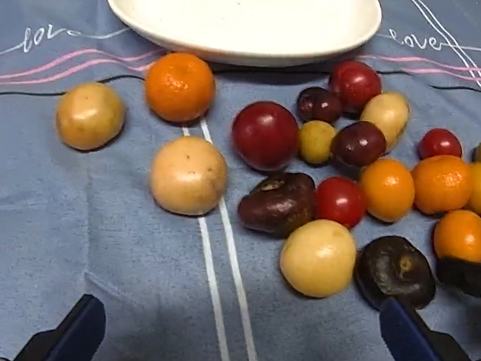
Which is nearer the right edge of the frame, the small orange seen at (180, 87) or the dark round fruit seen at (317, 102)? The dark round fruit.
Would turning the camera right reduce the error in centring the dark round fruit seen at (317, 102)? Yes.
